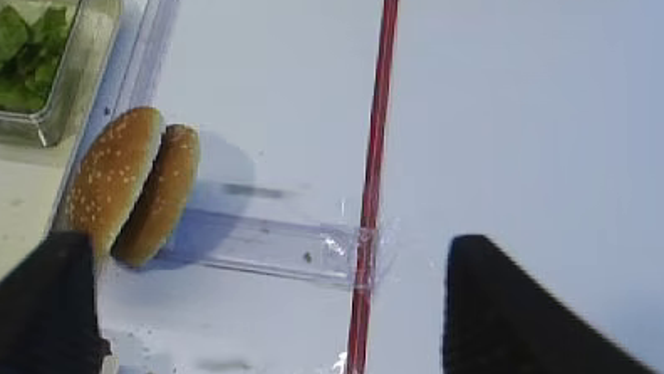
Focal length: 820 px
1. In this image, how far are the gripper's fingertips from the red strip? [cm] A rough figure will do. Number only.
44
